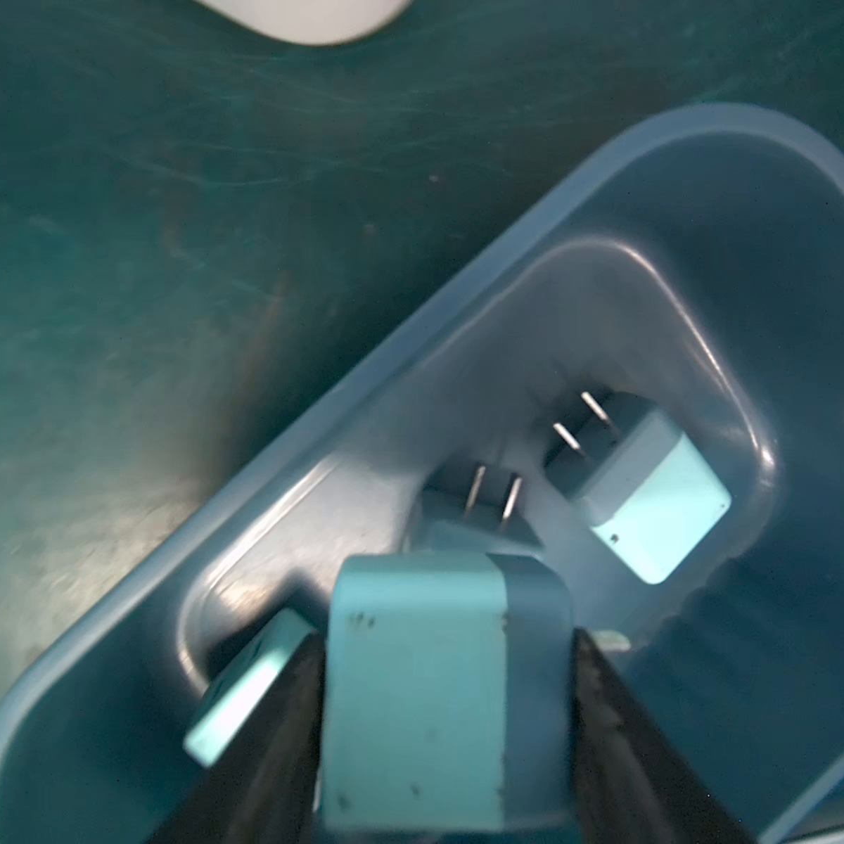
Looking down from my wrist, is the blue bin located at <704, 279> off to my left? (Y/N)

N

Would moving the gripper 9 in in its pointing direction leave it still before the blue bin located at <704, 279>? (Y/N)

N

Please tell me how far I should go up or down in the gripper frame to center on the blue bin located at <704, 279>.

up by 2.0 in

